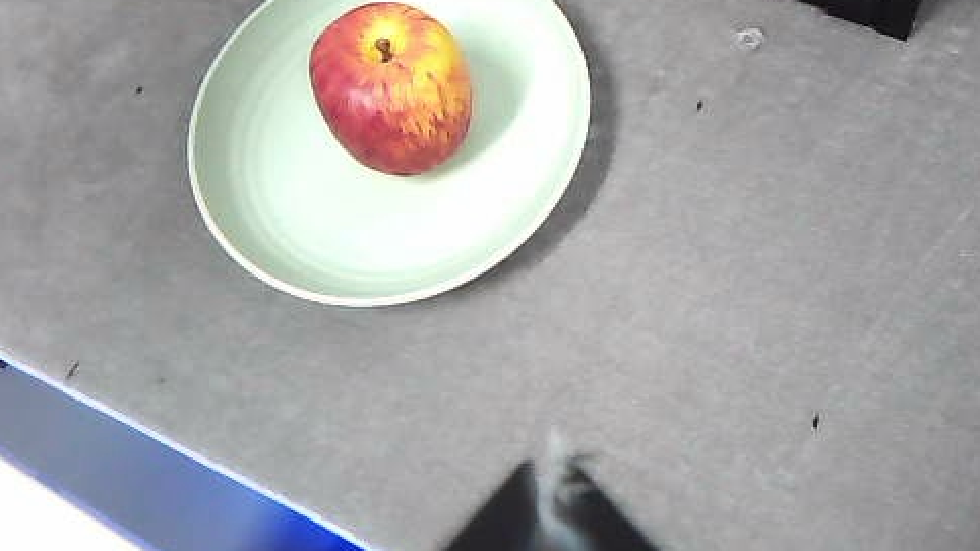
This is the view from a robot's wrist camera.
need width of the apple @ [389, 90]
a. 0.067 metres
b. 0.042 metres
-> a
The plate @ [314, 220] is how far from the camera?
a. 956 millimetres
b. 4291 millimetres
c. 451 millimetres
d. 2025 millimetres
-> c
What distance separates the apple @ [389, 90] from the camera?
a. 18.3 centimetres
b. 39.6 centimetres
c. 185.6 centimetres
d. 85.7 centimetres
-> b
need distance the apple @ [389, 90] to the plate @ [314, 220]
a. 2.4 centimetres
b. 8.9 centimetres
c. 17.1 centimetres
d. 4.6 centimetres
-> b
